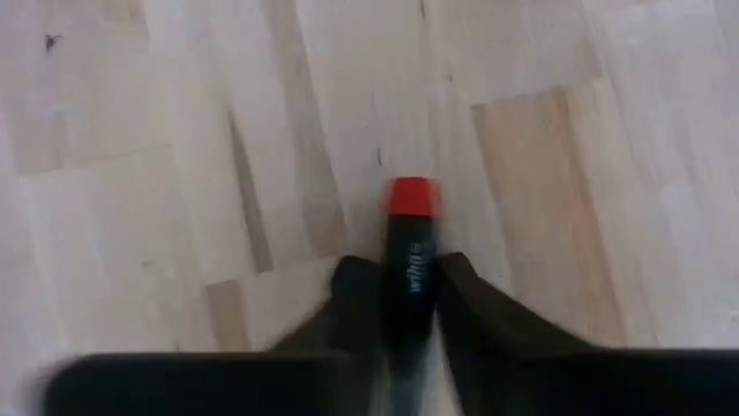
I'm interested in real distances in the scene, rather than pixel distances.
[request] Distance between the point at (368, 60) and the point at (14, 184) please
[reply] 111 millimetres
[request] What distance is the point at (400, 377) from the camera at?
[reply] 102 millimetres
[request] What's the depth of the point at (693, 228) in this frame?
[reply] 111 millimetres
[request] What is the distance between the camera and the point at (417, 110)?
[reply] 111 millimetres
[request] Could you tell me how far apart the point at (672, 119) and the point at (154, 227) really are?
[reply] 158 millimetres
[request] Range to the point at (14, 184)?
[reply] 109 millimetres
[request] How much distance separates the camera from the point at (368, 60)?
[reply] 111 millimetres
